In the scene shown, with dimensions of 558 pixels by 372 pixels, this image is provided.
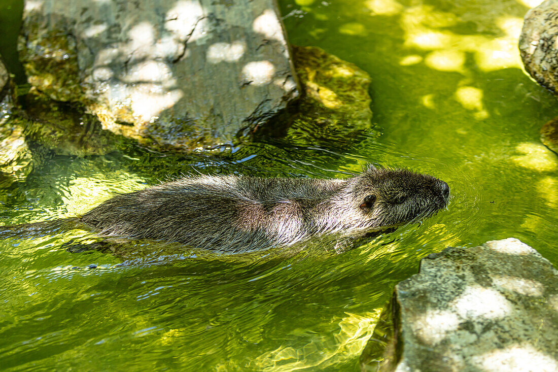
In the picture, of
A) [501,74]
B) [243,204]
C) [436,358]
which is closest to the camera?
[436,358]

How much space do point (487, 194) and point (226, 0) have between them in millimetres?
3048

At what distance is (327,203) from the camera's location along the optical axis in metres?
3.32

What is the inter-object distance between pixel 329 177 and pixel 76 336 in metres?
2.25

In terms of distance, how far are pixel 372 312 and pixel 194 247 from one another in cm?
121

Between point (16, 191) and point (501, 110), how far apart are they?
4.33 meters

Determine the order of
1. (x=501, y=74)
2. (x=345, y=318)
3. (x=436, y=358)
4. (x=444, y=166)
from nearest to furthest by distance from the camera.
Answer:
(x=436, y=358) → (x=345, y=318) → (x=444, y=166) → (x=501, y=74)

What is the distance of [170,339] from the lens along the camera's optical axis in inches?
104

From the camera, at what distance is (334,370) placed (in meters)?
2.38

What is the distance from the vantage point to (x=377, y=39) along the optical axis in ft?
17.5

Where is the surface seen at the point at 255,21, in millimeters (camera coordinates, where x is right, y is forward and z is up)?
(-226, 4461, 1608)

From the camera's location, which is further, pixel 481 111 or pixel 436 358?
pixel 481 111

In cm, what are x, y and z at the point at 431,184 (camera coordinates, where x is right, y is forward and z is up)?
(113, 339, 1)

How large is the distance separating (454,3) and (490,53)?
3.52 feet

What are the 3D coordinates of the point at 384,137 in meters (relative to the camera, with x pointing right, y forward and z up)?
(0.98, 4.22, 0.45)

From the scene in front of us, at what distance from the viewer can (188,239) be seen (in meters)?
3.00

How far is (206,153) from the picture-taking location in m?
4.04

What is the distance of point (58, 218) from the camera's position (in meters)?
3.37

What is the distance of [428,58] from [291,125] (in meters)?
1.89

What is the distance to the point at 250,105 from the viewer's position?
4.18 m

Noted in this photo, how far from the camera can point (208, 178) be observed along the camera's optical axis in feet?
11.6

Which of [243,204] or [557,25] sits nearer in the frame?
[243,204]

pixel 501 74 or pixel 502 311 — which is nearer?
pixel 502 311
